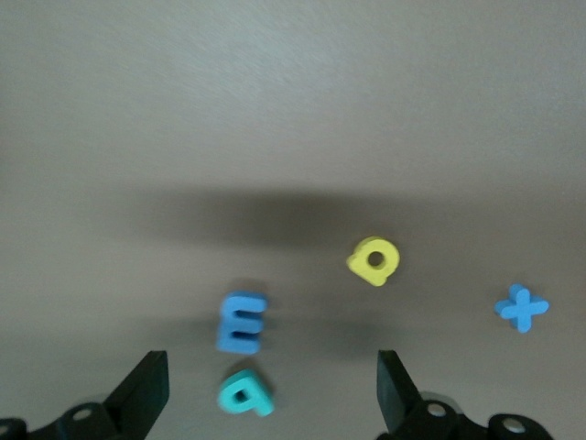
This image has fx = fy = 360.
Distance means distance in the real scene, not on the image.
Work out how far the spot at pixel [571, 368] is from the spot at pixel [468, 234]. Around 5.0 inches.
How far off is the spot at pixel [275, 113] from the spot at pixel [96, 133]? Around 3.6 inches.
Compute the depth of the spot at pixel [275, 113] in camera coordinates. Around 7.2 inches.
